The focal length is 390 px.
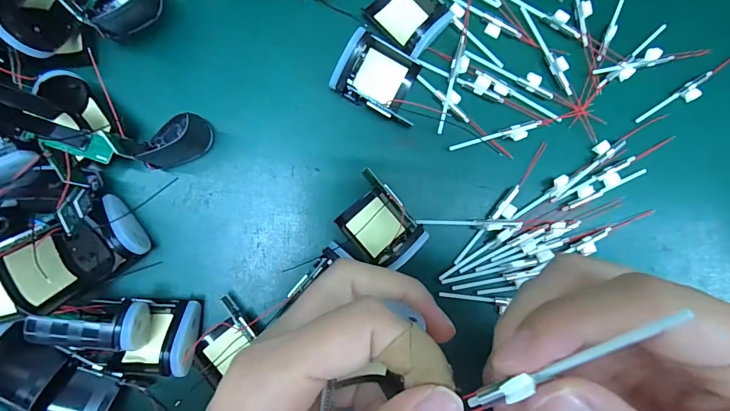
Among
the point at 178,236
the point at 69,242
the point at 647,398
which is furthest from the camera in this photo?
the point at 178,236

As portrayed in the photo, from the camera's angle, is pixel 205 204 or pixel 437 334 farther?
pixel 205 204

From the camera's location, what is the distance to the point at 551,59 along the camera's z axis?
0.234 metres

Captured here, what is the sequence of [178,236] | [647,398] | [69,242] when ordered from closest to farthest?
[647,398] → [69,242] → [178,236]

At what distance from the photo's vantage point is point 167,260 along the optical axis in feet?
0.698

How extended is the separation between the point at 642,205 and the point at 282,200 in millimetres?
224

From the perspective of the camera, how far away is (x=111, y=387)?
0.639 ft

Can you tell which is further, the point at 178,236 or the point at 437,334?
the point at 178,236

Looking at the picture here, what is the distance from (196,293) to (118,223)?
53 millimetres

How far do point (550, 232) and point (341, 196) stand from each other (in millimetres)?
126

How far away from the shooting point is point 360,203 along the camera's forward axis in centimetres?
22.4

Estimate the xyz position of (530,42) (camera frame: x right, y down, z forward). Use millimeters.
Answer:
(102, -100, 240)

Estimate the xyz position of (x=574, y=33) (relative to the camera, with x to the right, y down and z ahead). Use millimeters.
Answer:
(129, -106, 239)

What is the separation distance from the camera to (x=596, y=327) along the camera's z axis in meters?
0.099

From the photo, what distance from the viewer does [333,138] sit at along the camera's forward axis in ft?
0.738

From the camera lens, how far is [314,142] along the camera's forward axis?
224 millimetres

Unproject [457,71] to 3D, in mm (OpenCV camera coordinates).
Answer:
(54, -78, 227)

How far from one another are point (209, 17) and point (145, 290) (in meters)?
0.156

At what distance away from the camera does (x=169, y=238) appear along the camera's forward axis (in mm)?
214

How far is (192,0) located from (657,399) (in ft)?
0.920

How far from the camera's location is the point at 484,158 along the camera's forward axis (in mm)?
234

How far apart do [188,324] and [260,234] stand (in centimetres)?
5.9

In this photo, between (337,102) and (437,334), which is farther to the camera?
(337,102)
